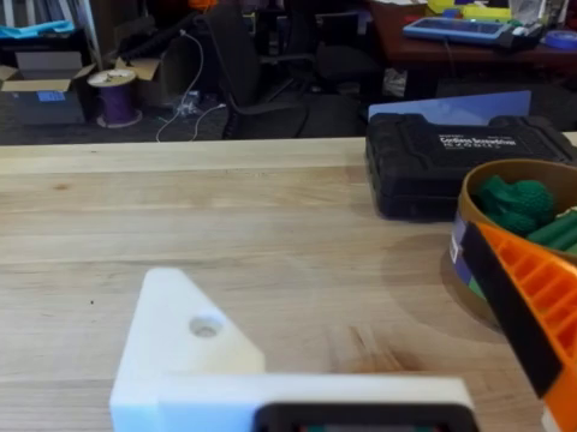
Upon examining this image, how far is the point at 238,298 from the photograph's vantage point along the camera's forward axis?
398 mm

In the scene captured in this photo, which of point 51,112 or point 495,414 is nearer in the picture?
point 495,414

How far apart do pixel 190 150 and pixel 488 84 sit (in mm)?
3250

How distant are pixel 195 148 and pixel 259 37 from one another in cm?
223.3

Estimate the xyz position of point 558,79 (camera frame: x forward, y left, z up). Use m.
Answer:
(3.371, -1.985, 1.006)

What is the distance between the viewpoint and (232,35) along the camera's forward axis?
156.4cm

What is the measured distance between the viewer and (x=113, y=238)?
465 mm

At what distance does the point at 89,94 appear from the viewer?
9.397 ft

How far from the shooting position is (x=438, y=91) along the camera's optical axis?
5.445 ft

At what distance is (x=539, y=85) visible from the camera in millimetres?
3275

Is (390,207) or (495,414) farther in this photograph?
(390,207)

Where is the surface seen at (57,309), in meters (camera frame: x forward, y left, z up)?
(0.381, 0.208, -0.084)

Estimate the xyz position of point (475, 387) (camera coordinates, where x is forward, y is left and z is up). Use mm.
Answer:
(331, -137, -127)

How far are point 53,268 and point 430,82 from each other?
1.45m

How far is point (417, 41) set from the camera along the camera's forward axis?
1.53m

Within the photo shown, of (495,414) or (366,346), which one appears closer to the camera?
(495,414)

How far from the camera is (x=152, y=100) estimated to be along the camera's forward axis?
3.04m

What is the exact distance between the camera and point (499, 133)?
0.54 meters

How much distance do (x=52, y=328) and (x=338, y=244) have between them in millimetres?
282

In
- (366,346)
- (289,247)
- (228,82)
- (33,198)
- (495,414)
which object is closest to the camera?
(495,414)

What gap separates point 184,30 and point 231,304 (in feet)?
10.19

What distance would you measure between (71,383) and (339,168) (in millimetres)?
405

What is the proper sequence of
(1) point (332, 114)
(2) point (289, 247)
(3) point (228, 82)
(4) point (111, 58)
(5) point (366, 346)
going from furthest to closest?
(4) point (111, 58)
(1) point (332, 114)
(3) point (228, 82)
(2) point (289, 247)
(5) point (366, 346)
